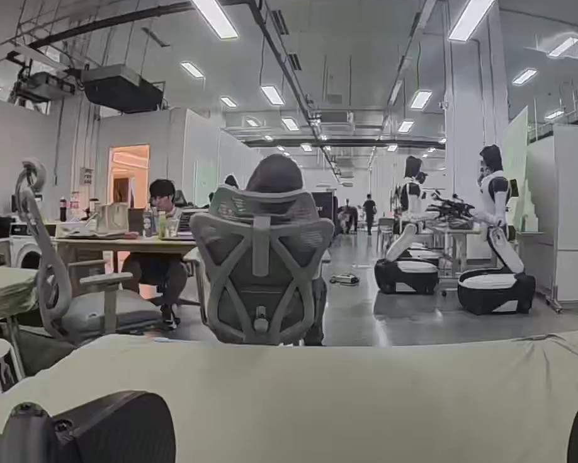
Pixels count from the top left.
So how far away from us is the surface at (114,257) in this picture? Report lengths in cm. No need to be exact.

The depth is 274 cm.

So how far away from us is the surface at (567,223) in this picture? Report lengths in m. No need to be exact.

About 2.55 m.

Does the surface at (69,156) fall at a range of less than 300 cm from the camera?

No.

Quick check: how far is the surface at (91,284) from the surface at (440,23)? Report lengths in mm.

My estimate is 7035 mm.

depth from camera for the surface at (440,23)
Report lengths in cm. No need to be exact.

Its depth is about 570 cm.

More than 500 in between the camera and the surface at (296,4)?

No.

